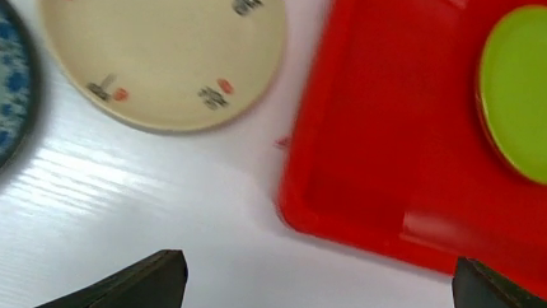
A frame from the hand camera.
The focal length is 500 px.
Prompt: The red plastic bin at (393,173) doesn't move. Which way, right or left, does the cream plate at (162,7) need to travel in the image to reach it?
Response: Right

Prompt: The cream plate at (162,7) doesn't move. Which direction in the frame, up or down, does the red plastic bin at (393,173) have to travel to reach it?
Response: Up

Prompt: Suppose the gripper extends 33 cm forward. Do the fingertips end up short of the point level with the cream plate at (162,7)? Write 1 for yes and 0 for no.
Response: 0

